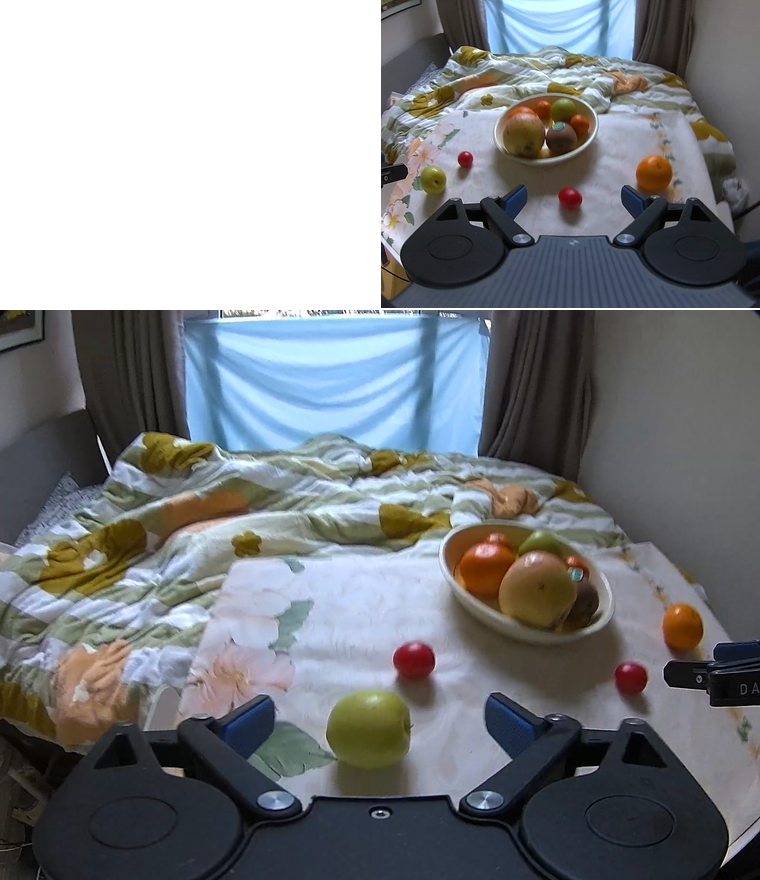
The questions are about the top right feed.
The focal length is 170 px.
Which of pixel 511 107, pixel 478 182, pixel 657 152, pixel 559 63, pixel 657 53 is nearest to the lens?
pixel 478 182

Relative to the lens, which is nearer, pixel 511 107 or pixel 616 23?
pixel 511 107

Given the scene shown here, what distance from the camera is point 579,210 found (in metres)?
0.23

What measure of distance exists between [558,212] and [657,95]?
2.524 feet

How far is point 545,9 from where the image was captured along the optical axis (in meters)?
1.11

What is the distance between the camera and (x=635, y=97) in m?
0.78

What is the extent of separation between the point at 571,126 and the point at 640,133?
5.58 inches

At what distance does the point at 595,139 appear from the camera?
32.6 cm

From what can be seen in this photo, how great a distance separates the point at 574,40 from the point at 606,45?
274 mm

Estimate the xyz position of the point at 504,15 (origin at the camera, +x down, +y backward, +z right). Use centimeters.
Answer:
(-113.2, -113.4, -59.5)

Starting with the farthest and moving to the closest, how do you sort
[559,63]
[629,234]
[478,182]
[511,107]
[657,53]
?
1. [657,53]
2. [559,63]
3. [511,107]
4. [478,182]
5. [629,234]

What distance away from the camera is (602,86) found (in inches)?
28.76

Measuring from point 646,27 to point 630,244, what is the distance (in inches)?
55.40

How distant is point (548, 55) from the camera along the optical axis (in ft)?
3.54

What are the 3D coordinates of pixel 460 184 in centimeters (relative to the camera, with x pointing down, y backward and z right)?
(6.7, -25.5, -19.5)

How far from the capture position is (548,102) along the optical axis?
0.36 meters

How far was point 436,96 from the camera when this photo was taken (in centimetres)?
77.1

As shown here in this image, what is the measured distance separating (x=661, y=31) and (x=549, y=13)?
0.88m

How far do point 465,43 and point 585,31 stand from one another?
1040 millimetres

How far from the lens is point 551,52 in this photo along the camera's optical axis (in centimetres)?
110.5

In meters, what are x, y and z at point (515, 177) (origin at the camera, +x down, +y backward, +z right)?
(0.051, -0.269, -0.092)

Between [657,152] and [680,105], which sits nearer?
[657,152]

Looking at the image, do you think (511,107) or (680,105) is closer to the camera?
(511,107)
